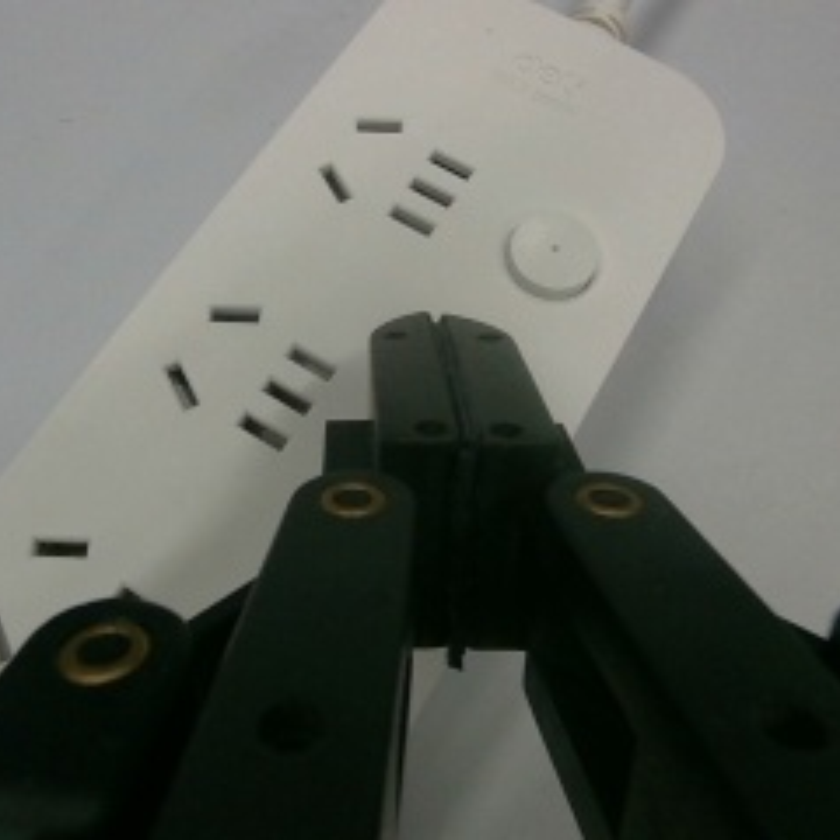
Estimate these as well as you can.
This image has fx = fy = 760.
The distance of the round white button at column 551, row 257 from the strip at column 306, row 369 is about 4.3 centimetres.
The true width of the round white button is 1.4 centimetres.
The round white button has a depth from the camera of 12.2 centimetres.
